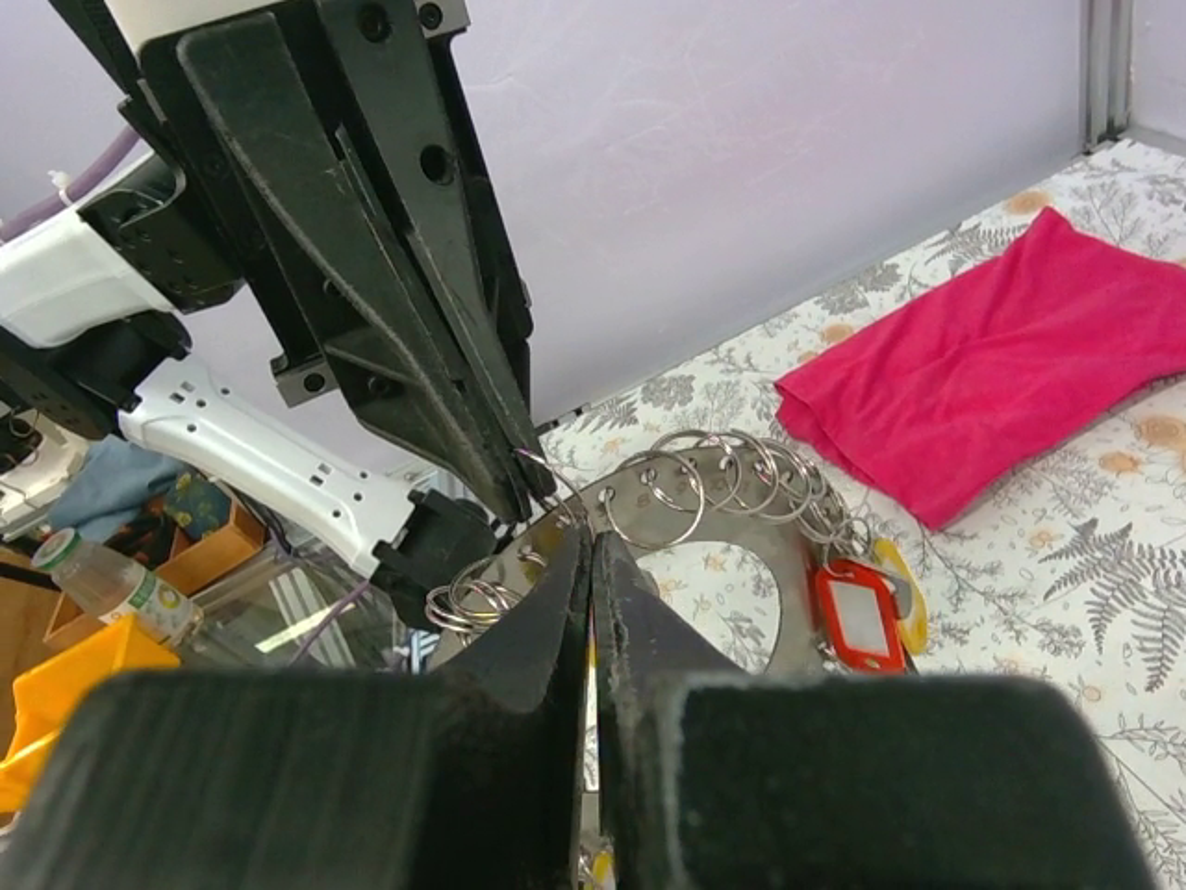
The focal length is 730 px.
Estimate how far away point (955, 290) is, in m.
0.652
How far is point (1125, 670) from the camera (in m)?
0.401
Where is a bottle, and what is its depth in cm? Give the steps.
Pixel: (108, 584)
Edge pixels: (100, 618), (131, 561)
Apparent size = sqrt((131 - 100)^2 + (618 - 561)^2) = 65 px
Physical size ≈ 6.2 cm
Distance = focal length * physical size / apparent size = 730 * 6.2 / 65 = 69.6 cm
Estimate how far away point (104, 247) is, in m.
0.321
